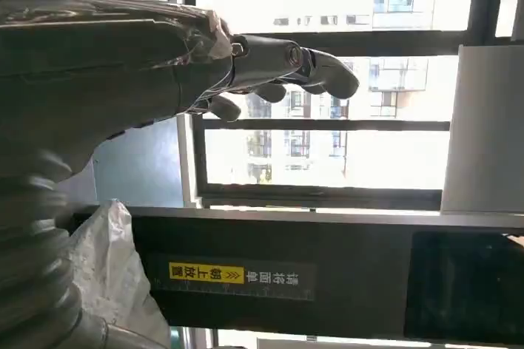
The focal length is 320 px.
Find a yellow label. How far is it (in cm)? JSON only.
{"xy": [204, 273], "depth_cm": 36.4}
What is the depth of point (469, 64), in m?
1.78
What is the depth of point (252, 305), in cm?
36.7
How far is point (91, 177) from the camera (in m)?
0.39
